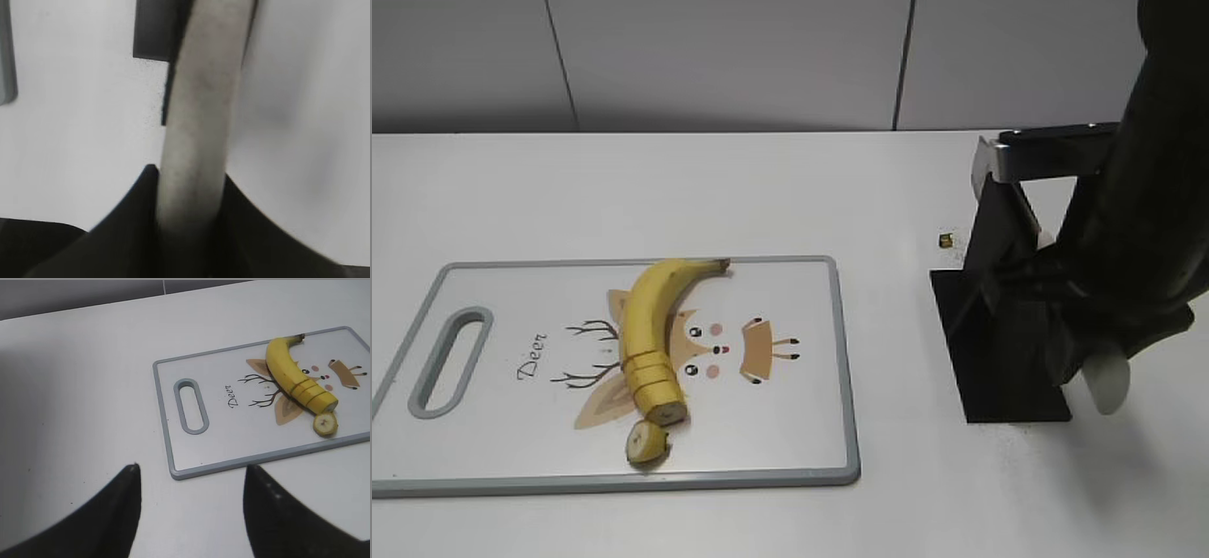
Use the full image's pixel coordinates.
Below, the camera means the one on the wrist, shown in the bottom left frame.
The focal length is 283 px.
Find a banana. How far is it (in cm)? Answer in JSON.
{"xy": [290, 373], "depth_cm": 40.8}
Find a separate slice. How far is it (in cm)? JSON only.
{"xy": [326, 424], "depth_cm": 37.3}
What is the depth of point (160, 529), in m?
0.32
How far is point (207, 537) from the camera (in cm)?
31.4
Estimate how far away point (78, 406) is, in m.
0.44
